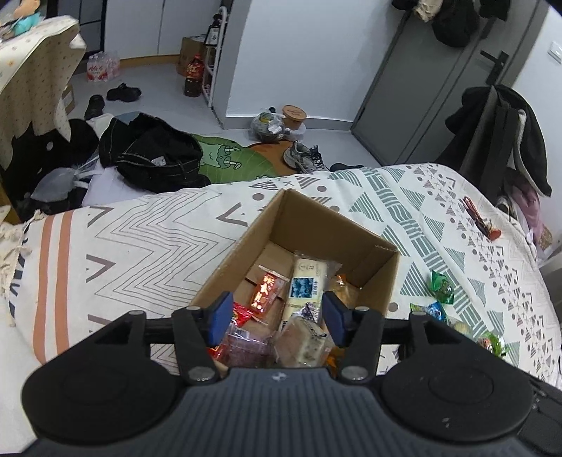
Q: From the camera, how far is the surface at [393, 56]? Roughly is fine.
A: 1.2 metres
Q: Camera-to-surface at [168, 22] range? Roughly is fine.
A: 1.5 metres
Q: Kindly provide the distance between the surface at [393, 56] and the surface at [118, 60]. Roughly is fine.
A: 2.0 metres
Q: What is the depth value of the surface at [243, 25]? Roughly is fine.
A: 0.9 metres
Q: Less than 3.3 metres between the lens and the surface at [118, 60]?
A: Yes
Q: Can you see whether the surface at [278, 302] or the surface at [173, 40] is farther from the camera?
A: The surface at [173, 40]
